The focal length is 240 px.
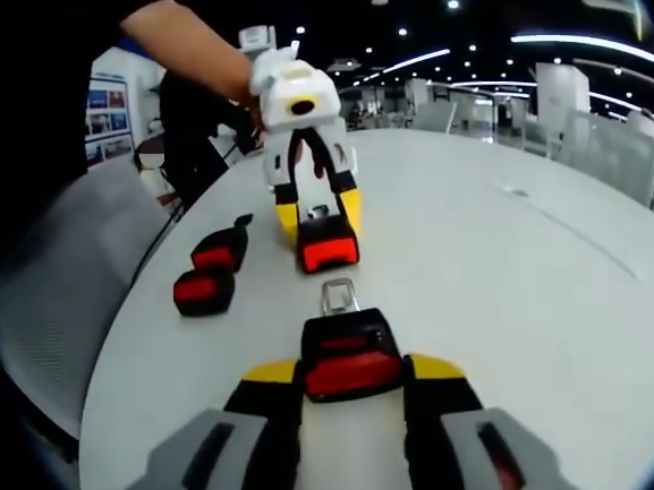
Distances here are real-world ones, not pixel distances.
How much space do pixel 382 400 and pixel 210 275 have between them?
15.3cm

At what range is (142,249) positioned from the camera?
0.312 m

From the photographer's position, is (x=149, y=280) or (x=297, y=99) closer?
(x=297, y=99)

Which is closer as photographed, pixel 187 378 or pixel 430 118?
pixel 187 378

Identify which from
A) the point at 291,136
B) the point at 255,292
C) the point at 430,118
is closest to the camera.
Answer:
the point at 255,292

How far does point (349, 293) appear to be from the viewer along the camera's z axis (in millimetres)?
168

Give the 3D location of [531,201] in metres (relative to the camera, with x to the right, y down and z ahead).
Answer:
(0.323, -0.073, 0.274)

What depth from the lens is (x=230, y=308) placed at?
18.4 cm

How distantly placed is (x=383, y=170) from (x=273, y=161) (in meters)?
0.322

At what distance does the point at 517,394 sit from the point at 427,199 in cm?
28.5

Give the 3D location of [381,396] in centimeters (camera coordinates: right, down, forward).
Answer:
(2.7, 7.9, 10.4)

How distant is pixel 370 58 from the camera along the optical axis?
4718mm

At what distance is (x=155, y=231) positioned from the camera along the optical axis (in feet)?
1.183

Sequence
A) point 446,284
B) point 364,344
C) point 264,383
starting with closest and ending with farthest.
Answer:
point 264,383 < point 364,344 < point 446,284

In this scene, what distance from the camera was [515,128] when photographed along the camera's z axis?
3672mm

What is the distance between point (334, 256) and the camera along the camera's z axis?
7.69 inches

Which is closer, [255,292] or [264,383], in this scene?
[264,383]

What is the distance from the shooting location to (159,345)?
5.96 inches

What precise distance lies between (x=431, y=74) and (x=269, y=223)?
7209mm

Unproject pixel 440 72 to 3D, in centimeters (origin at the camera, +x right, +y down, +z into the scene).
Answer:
(299.3, -481.8, 476.4)

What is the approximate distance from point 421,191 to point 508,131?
5.892 m

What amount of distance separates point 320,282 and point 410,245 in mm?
97

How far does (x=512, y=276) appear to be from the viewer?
0.514ft
